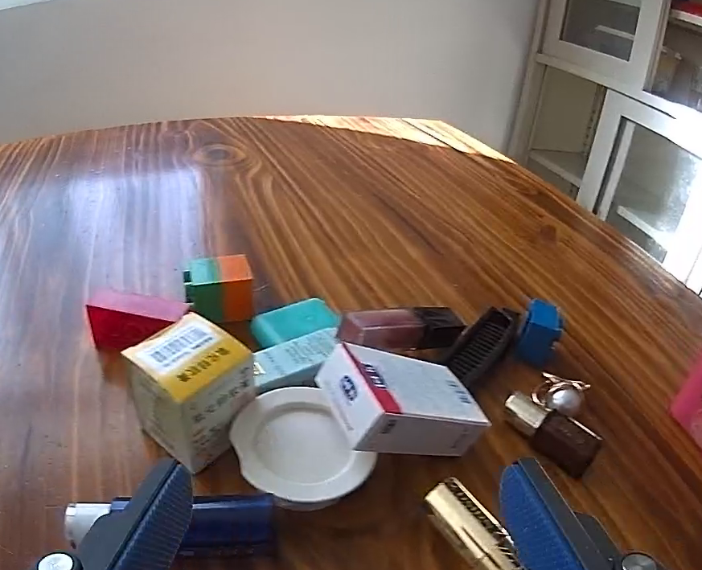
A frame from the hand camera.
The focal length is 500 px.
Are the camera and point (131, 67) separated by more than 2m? No.
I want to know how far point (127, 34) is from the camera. 1.021m.
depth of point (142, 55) 1.066m.
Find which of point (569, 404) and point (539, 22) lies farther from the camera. Point (539, 22).
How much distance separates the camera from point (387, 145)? 0.693m.
